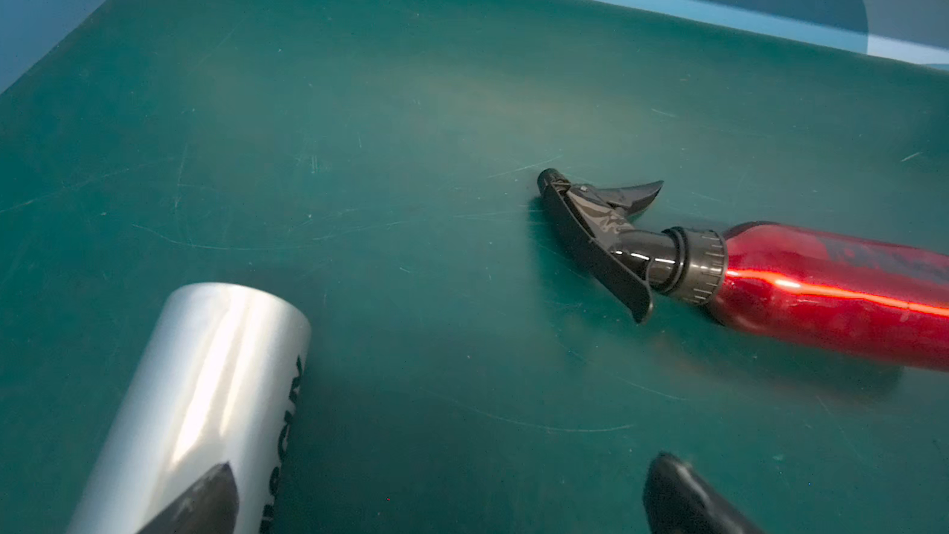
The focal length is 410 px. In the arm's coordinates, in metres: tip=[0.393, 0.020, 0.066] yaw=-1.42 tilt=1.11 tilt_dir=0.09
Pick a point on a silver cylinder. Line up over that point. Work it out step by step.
Silver cylinder: pixel (207, 409)
Where the gripper would land: (416, 508)
Gap right in the picture ≈ -0.059 m
Gap up in the picture ≈ 0.016 m
Picture right, in the arm's axes = (cos(yaw), sin(yaw)) = (cos(-1.42), sin(-1.42)) = (0.150, -0.989)
Picture up, in the arm's axes = (-sin(yaw), cos(yaw)) = (0.989, 0.150)
Move = gap right × picture right + gap up × picture up = -0.059 × (0.150, -0.989) + 0.016 × (0.989, 0.150) = (0.007, 0.061) m
Goal = tip + move = (0.393, 0.020) + (0.007, 0.061) = (0.400, 0.081) m
Distance to move = √(0.007² + 0.061²) = 0.061 m
Lined up to begin with (within 0.02 m)? 0.061 ≥ 0.02, so no
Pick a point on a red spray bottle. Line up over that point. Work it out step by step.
Red spray bottle: pixel (841, 296)
Where the gripper would land: (416, 508)
Gap right in the picture ≈ 0.160 m
Gap up in the picture ≈ 0.061 m
Picture right, in the arm's axes = (cos(yaw), sin(yaw)) = (cos(-1.42), sin(-1.42)) = (0.150, -0.989)
Picture up, in the arm's axes = (-sin(yaw), cos(yaw)) = (0.989, 0.150)
Move = gap right × picture right + gap up × picture up = 0.160 × (0.150, -0.989) + 0.061 × (0.989, 0.150) = (0.084, -0.149) m
Goal = tip + move = (0.393, 0.020) + (0.084, -0.149) = (0.477, -0.129) m
Distance to move = √(0.084² + (-0.149)²) = 0.171 m
Lined up to begin with (within 0.02 m)? 0.171 ≥ 0.02, so no
